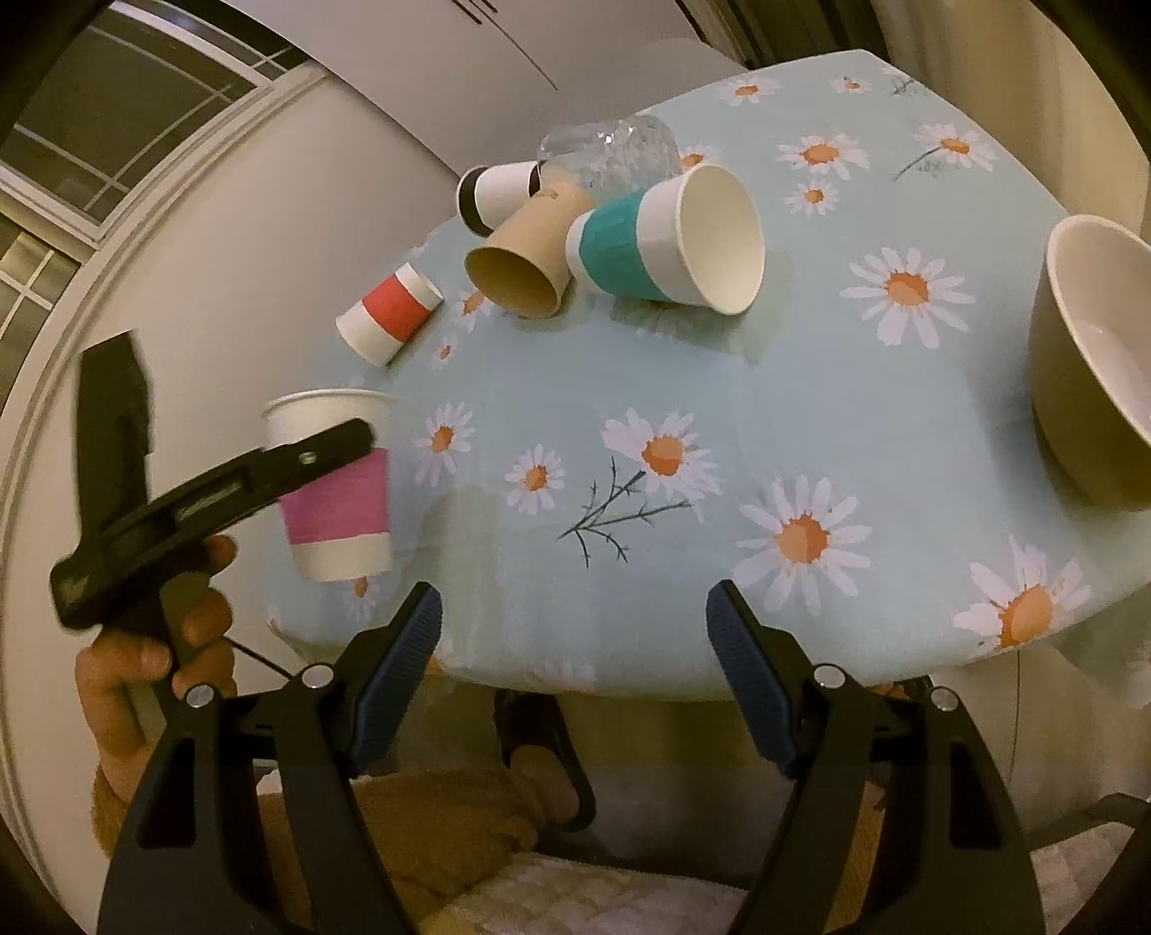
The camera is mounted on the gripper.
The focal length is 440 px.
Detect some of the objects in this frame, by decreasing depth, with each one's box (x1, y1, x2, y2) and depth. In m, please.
- black slipper: [493, 690, 596, 833], 0.610 m
- red and white cup: [336, 263, 443, 366], 0.365 m
- black and white cup: [456, 160, 541, 237], 0.314 m
- brown paper cup: [465, 183, 595, 319], 0.291 m
- red and white cup: [263, 389, 393, 581], 0.189 m
- teal and white cup: [565, 164, 765, 314], 0.164 m

